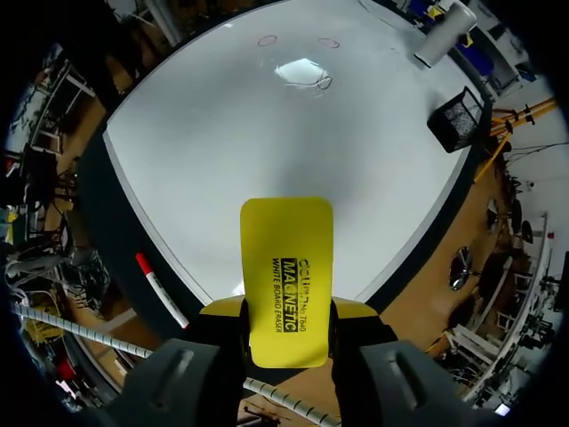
Width-wise, the yellow eraser comes in at 4 cm.
The distance from the camera to the yellow eraser is 9 cm.
